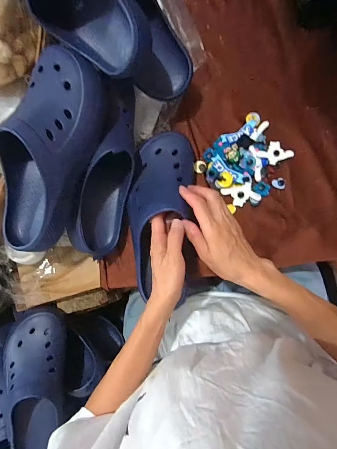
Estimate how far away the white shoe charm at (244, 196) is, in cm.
46.5
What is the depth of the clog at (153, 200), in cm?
44.5
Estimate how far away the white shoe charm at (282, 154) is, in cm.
46.6
